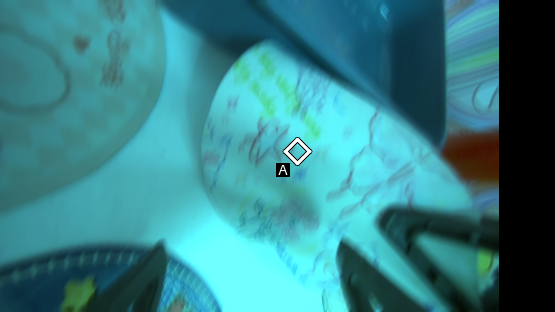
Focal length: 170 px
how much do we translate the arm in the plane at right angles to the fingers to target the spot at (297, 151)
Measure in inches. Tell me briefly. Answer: It needs 1.1 inches right and 1.7 inches up.
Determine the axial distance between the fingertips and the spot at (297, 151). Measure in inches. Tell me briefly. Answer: Around 1.1 inches to go.
